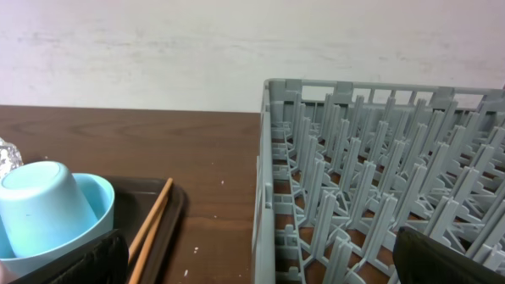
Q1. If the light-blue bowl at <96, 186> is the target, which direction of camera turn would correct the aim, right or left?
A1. left

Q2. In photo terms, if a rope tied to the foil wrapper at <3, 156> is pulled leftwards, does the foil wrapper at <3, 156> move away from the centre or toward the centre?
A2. away from the centre

